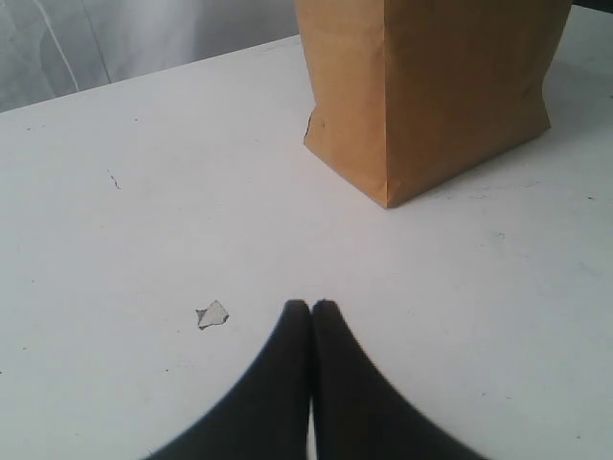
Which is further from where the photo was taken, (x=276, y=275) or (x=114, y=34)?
(x=114, y=34)

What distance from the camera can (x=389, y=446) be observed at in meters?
0.061

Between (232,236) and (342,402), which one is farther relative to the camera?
(232,236)

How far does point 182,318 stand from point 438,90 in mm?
248

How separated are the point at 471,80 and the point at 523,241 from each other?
0.129 metres

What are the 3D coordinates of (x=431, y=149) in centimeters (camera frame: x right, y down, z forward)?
(10.3, -4.8, 38.6)

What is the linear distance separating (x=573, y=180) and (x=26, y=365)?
44.3 centimetres

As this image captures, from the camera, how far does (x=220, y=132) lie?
1.760 ft

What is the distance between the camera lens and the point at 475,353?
282 mm

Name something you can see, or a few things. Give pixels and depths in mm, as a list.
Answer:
- bag [431,86]: 352 mm
- scrap [212,314]: 321 mm

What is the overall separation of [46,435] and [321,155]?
0.311 meters

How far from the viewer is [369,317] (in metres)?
0.309

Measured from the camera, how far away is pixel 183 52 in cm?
77.9

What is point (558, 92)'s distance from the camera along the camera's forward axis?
0.557m

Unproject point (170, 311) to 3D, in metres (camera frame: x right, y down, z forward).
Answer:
(-0.094, 0.071, 0.326)

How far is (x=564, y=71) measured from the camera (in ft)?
1.979

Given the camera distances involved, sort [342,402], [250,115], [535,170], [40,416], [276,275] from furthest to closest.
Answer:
[250,115]
[535,170]
[276,275]
[40,416]
[342,402]

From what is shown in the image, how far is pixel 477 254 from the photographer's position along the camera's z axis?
349 mm
